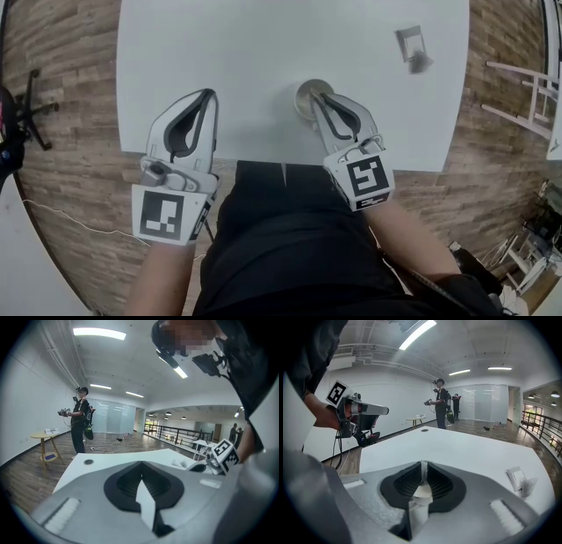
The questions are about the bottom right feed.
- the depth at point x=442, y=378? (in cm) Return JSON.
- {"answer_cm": 384.8}
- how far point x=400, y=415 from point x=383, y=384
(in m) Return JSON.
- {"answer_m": 1.420}
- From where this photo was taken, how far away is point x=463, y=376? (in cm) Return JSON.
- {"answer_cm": 311.1}
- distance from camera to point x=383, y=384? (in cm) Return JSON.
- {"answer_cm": 200.6}
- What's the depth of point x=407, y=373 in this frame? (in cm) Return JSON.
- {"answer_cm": 249.6}
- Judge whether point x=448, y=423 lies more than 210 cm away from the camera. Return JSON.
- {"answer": true}
